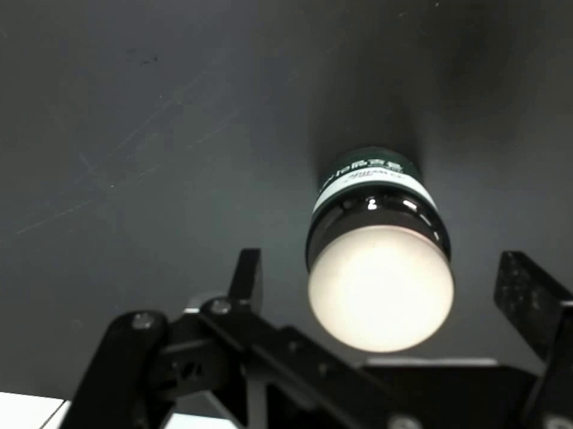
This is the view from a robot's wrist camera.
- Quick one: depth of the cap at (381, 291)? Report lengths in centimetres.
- I'd estimate 15.6 centimetres.
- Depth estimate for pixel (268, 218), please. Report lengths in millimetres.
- Its depth is about 286 millimetres.
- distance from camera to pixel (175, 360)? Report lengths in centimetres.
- Close to 11.0 centimetres.
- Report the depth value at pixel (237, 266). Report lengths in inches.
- Around 5.5 inches.
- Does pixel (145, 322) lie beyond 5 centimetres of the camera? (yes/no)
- yes
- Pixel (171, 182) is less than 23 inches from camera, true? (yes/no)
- yes
